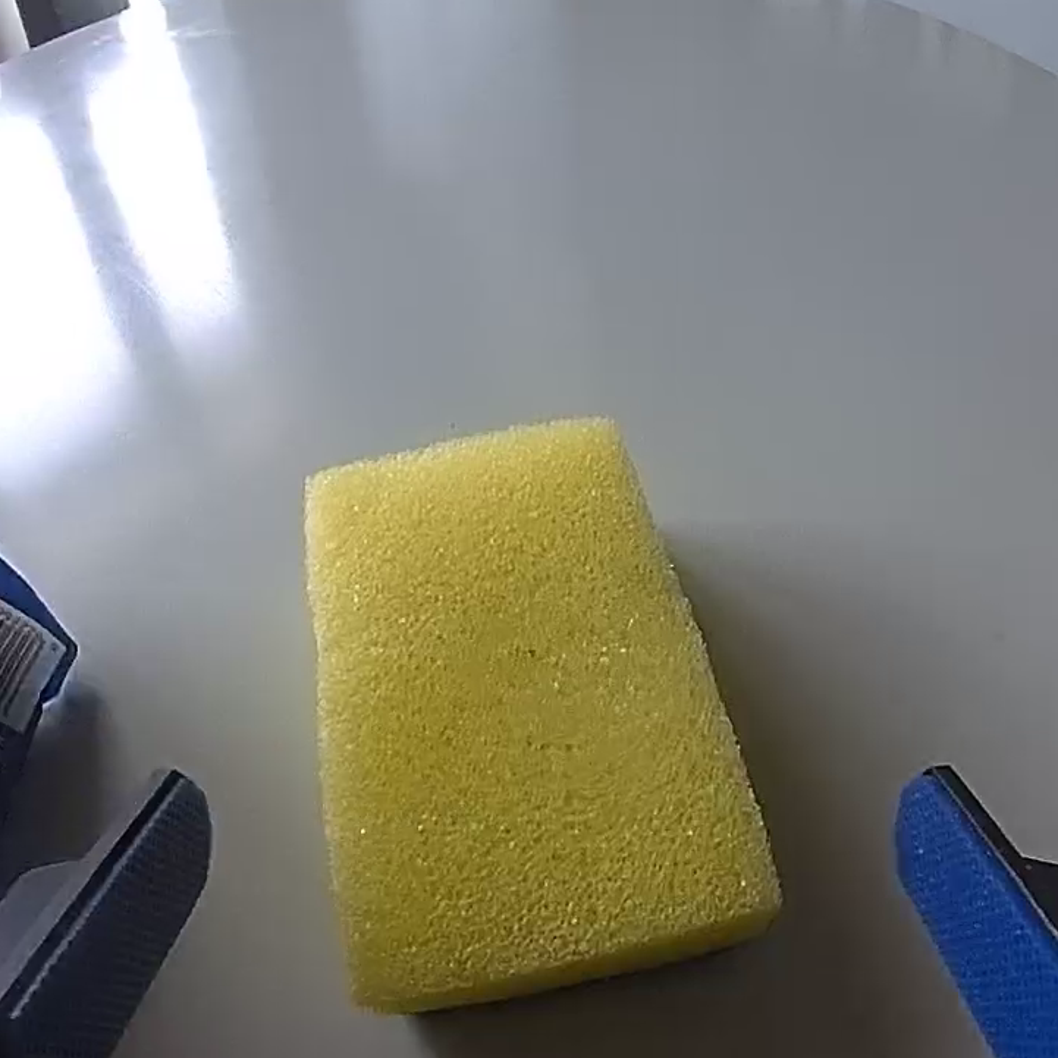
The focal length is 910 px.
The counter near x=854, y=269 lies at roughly 9.3 inches from the camera.
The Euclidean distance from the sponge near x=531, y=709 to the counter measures 6.8 inches.
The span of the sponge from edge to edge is 2.3 inches.
